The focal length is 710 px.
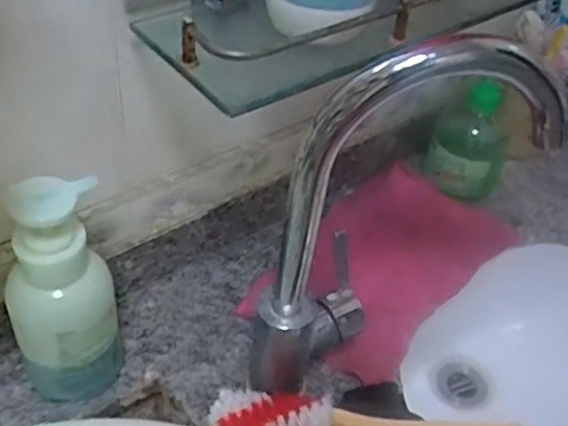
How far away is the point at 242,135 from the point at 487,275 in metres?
0.366

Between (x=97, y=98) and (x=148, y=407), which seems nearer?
(x=97, y=98)

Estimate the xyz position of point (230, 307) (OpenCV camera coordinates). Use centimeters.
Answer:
(-5.0, 8.9, 66.6)

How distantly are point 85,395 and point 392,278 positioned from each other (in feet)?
1.020

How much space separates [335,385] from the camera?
24.44 inches

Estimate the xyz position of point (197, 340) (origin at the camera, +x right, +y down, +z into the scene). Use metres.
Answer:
(-0.078, 0.114, 0.638)

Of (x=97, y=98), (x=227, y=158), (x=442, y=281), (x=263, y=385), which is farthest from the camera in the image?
(x=442, y=281)

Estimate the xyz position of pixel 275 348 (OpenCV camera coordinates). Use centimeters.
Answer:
(-0.6, 10.3, 53.9)

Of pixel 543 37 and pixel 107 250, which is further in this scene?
pixel 543 37

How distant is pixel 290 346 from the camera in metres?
0.536

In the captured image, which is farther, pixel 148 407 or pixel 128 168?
pixel 148 407

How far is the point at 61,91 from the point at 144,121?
7.6 cm

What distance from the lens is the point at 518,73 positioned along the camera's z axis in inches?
16.25

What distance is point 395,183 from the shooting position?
80.5 cm

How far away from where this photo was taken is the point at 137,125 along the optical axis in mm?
552

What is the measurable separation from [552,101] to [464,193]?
37.0 centimetres

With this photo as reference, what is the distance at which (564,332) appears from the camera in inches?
30.98

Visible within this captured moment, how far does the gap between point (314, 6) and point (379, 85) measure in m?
0.072

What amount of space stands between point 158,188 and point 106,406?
186 mm

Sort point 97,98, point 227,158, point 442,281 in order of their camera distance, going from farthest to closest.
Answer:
point 442,281 → point 227,158 → point 97,98

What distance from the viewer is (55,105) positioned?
500mm

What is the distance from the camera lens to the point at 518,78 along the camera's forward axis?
0.414m

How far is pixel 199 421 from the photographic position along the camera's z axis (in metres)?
0.576
